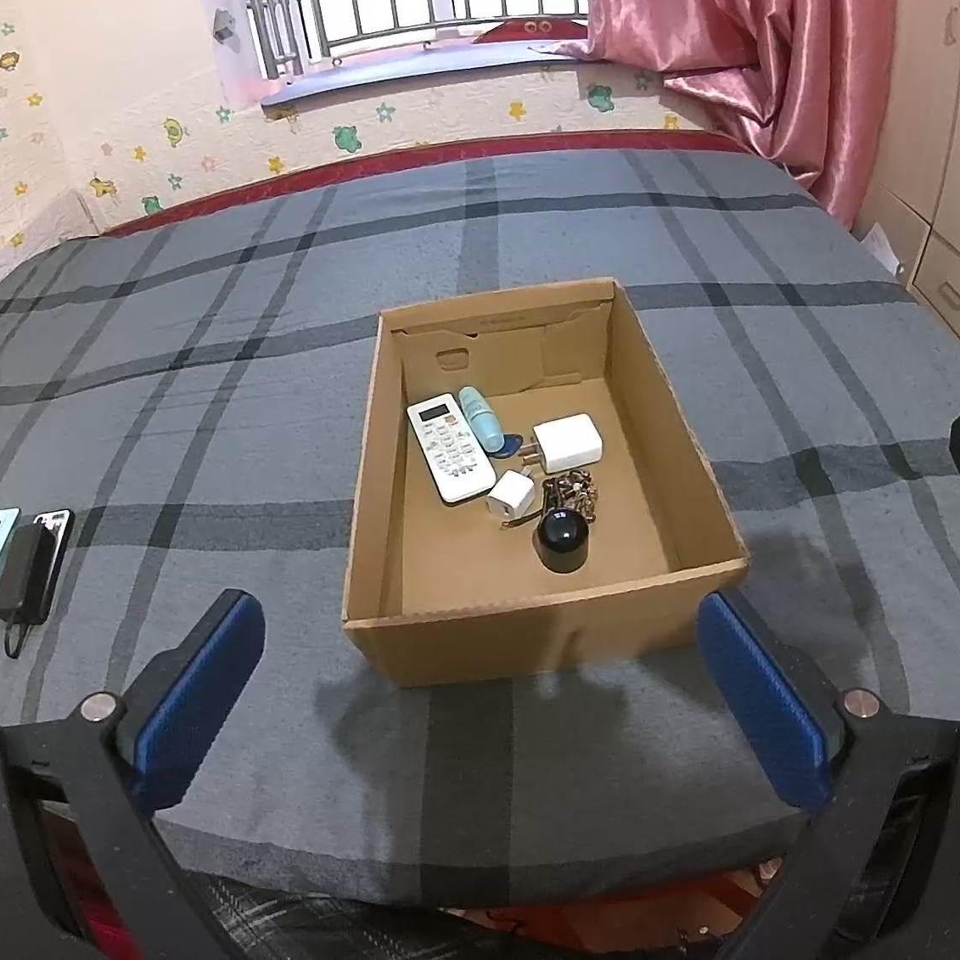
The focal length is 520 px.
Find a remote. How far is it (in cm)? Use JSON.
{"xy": [450, 449], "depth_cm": 45.2}
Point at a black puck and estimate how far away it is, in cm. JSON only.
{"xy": [562, 539], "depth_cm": 36.0}
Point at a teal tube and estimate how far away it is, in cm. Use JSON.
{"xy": [479, 417], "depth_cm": 47.0}
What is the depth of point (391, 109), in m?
1.194
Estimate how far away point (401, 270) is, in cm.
72.2
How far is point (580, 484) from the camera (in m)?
0.420
